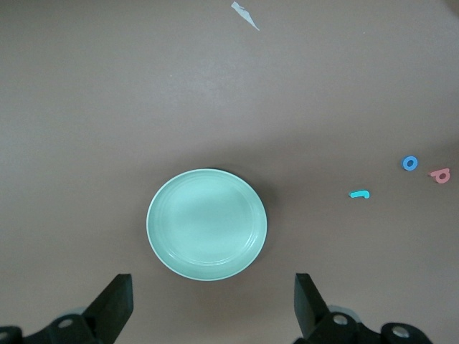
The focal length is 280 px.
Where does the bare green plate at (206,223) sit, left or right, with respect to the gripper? Left.
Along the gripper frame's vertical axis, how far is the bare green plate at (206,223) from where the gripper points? Down by 0.050 m.
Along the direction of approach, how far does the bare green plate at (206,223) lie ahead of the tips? 0.312 m.
